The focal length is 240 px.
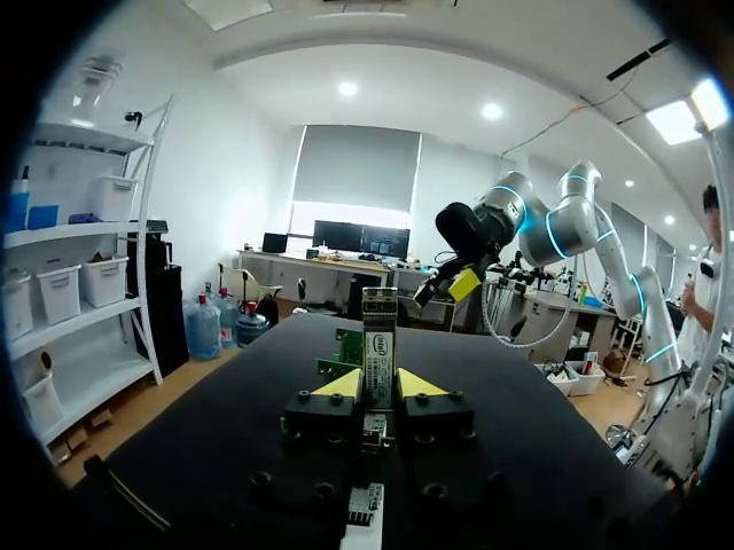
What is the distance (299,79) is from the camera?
1.672 meters

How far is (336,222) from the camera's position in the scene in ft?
9.368

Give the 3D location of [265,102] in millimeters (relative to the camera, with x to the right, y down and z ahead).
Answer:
(-1342, -2115, 2053)

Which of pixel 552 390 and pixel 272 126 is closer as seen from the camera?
pixel 552 390

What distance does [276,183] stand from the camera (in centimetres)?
303.0

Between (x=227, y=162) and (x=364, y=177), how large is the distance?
170.6cm

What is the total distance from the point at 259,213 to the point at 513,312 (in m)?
3.169

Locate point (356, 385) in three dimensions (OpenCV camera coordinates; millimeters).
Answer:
(-10, 45, 97)

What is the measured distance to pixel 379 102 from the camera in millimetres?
2145

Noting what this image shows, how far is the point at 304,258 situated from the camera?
2.518 m

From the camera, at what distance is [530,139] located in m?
2.114

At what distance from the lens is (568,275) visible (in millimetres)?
2329

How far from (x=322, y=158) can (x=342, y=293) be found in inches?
73.58

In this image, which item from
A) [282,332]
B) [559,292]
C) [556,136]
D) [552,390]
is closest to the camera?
[552,390]

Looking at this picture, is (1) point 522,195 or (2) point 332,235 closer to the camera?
(1) point 522,195

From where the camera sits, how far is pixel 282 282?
322.0cm

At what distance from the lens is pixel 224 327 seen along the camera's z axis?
1.641 metres

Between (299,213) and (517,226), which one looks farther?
(299,213)

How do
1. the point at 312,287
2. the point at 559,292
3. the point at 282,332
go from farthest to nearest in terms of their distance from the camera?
the point at 312,287, the point at 559,292, the point at 282,332

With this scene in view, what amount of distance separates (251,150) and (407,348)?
2.897 metres

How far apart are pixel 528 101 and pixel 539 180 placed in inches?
56.64

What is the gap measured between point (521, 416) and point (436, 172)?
3079 millimetres

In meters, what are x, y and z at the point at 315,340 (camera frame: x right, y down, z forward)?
(-0.150, 0.146, 0.554)
